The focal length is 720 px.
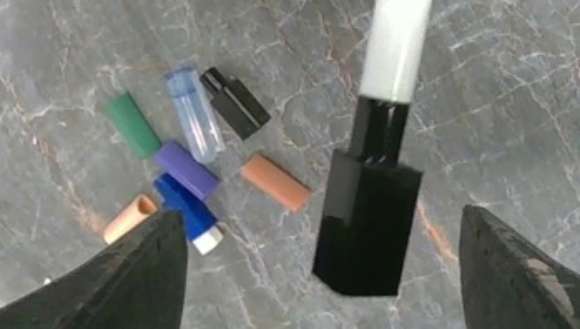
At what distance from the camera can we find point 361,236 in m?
0.120

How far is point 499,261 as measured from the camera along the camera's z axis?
0.110 meters

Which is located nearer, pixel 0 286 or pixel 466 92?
pixel 466 92

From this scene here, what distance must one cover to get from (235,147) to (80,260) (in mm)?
122

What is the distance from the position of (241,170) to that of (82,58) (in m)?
0.093

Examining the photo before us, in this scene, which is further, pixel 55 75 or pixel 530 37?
pixel 55 75

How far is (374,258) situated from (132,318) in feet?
0.133

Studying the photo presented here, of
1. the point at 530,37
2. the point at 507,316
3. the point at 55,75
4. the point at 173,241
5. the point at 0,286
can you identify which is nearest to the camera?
the point at 507,316

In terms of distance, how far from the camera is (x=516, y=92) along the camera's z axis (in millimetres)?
271

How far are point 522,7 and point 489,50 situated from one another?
0.020m

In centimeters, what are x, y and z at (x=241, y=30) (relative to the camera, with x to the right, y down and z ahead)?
(-2.0, -5.7, 30.5)

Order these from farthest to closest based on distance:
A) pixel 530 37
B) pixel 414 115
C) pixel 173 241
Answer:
pixel 414 115, pixel 530 37, pixel 173 241

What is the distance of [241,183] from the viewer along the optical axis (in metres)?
0.334

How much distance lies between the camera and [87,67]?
1.123 feet

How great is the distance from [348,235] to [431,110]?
17.7 centimetres

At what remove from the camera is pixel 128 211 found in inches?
14.09

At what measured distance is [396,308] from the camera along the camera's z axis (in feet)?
1.076

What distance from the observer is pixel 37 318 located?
0.301ft

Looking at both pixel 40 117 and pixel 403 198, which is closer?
pixel 403 198

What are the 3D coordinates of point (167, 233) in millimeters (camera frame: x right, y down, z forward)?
(-22, 12, 129)

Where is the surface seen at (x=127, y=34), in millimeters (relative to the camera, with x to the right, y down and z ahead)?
(-73, -59, 327)

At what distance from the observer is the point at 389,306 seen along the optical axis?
32.9cm

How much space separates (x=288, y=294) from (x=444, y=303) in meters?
0.075
